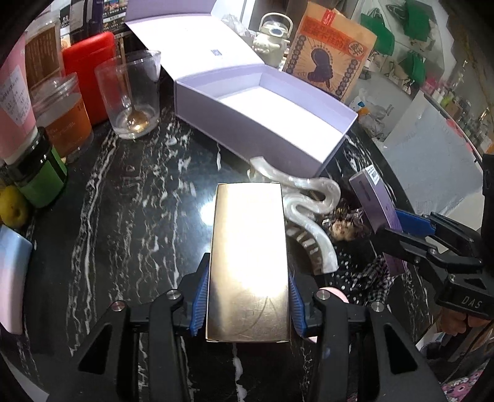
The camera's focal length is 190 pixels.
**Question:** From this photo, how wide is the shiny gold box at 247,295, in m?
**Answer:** 0.042 m.

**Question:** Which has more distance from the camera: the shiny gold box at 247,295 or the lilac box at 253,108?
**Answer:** The lilac box.

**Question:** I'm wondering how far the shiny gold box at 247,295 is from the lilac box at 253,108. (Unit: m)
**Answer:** 0.297 m.

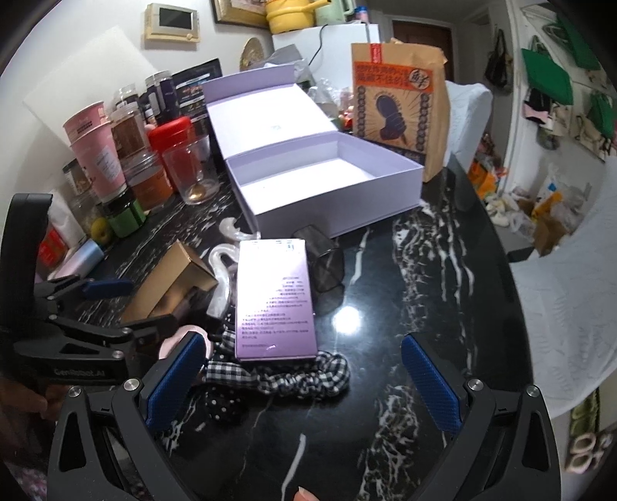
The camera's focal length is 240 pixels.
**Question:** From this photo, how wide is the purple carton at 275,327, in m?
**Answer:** 0.049 m.

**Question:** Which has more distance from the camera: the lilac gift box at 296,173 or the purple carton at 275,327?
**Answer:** The lilac gift box.

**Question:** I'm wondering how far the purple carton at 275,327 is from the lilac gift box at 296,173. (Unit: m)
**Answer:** 0.329 m.

